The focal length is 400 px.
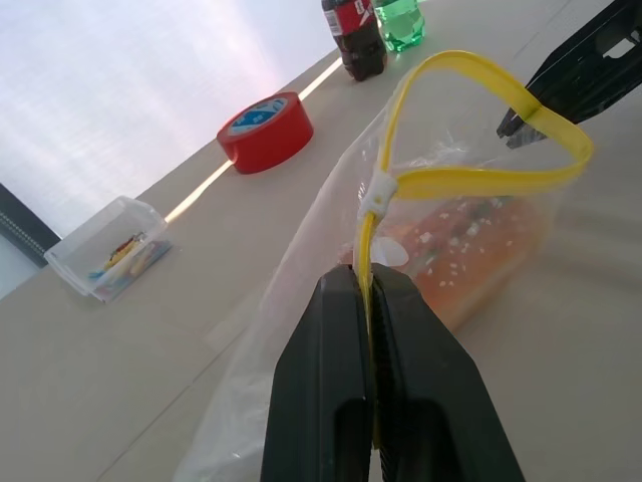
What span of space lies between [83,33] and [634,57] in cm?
80.0

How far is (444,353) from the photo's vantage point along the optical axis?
0.07 m

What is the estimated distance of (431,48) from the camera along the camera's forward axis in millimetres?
545

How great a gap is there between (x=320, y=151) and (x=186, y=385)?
290 mm

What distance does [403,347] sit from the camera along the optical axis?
0.07 m

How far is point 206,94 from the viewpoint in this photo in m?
0.84

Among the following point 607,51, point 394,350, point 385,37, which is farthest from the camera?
point 385,37

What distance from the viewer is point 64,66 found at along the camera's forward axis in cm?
67.7

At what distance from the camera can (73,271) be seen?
415mm

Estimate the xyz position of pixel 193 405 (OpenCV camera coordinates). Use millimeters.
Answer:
(-80, 100, 246)

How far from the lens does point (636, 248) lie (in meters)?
0.19

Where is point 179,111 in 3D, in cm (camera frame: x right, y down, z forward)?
(-29.2, -27.6, 81.5)

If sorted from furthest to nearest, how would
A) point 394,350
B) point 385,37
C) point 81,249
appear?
point 385,37 → point 81,249 → point 394,350

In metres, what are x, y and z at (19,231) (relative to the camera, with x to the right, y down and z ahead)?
(-0.542, -0.025, 0.704)

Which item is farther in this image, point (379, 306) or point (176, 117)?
point (176, 117)

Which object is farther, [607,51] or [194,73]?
[194,73]

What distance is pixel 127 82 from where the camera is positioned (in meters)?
0.74

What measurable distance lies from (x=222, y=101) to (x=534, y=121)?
797mm

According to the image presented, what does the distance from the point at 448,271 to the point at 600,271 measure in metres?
0.07

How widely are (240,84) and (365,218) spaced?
878 mm

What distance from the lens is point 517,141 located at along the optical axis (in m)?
0.22

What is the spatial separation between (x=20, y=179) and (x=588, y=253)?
0.84 meters

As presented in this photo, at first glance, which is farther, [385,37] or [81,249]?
[385,37]
